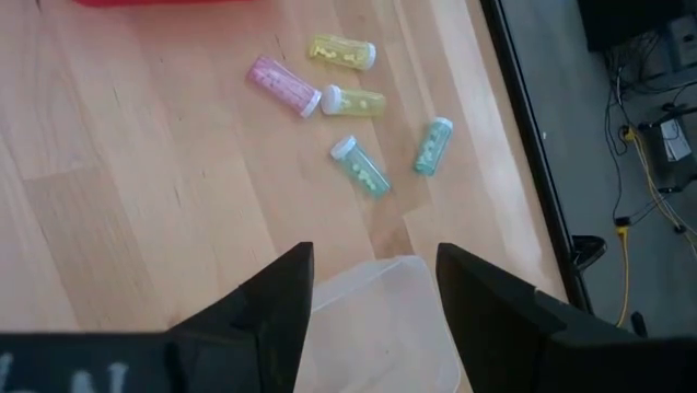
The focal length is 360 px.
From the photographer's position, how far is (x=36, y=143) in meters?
0.23

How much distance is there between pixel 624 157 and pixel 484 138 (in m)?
2.57

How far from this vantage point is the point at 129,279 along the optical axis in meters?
0.25

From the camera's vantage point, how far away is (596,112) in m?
2.26

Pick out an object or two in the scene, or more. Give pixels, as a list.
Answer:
- clear bin [380,295]

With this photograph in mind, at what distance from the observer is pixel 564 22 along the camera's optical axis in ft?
7.14

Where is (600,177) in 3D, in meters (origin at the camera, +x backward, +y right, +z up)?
(-2.178, 1.569, 0.116)

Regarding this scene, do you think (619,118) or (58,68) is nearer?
(58,68)

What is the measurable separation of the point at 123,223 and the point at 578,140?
2.43m

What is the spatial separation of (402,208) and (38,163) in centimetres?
30.0

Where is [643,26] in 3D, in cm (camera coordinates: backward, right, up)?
(-221.9, 187.7, 107.8)

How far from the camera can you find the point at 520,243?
0.46m

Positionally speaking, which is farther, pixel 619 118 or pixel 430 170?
pixel 619 118

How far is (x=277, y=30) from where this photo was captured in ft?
1.06

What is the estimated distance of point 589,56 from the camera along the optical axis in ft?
7.51

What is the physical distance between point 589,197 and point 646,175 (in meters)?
0.83

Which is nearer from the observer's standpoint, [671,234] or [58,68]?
[58,68]

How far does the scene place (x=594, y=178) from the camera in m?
2.15
